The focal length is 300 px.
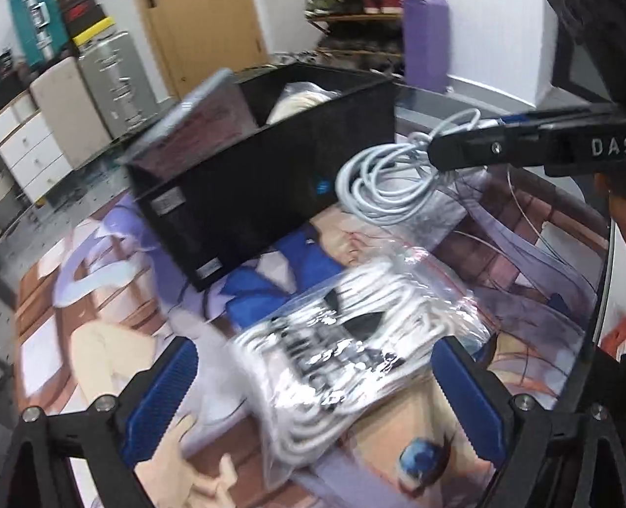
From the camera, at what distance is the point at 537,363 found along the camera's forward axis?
112 mm

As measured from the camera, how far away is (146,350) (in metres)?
0.154

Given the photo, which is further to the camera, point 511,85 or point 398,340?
point 511,85

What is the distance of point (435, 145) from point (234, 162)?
4.01 inches

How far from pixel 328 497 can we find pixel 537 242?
18.8 cm

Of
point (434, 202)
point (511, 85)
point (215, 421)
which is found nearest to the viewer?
point (215, 421)

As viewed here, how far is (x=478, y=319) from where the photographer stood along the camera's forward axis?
0.122 meters

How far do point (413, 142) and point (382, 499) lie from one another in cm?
17.7

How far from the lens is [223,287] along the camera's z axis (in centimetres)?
17.7

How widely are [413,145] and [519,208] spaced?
10.1cm

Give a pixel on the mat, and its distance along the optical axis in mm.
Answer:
(86, 345), 160 mm

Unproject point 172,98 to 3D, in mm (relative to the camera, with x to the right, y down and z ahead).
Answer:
(-1102, -1220, 1963)

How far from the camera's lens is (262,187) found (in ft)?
0.538

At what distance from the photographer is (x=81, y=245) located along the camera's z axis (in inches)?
9.41

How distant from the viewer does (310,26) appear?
1.767 m

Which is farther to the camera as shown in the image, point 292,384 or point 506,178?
point 506,178

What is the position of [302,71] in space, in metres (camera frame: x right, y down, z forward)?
(-0.010, -0.163, 0.235)

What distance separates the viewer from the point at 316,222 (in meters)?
0.200
